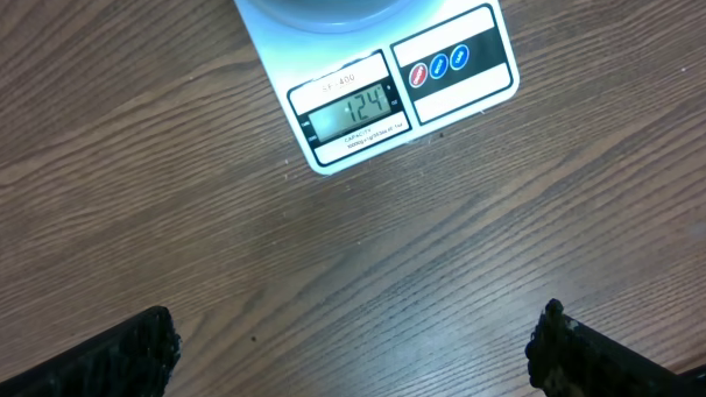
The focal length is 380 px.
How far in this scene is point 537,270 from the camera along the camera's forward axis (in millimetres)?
288

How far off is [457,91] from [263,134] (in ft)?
0.454

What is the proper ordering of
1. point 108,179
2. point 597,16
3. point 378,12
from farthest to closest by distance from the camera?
point 108,179
point 597,16
point 378,12

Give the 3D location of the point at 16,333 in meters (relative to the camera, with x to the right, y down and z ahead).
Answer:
(-0.268, 0.108, 0.306)

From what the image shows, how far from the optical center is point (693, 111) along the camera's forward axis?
0.264 meters

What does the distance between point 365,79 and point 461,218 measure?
0.405 ft

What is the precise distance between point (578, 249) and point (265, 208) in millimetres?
240

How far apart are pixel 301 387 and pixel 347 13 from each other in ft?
0.927

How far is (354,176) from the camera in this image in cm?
27.8

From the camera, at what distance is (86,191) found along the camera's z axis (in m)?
0.284

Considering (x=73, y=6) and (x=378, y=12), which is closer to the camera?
(x=378, y=12)

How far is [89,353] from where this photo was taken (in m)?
0.070

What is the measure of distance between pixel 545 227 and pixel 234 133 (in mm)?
241

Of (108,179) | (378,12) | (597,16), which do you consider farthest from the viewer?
(108,179)

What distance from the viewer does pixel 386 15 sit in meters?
0.233

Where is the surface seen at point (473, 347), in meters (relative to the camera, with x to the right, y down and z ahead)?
(0.097, 0.119, 0.301)

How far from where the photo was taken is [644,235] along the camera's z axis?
0.281 metres

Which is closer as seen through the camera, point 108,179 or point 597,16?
point 597,16

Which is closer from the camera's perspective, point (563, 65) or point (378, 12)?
point (378, 12)

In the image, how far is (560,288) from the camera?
290mm

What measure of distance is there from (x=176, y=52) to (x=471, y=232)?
0.816 feet

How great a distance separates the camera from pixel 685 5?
0.826 ft

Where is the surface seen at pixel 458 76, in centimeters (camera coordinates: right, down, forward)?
(7.0, -8.1, 24.8)
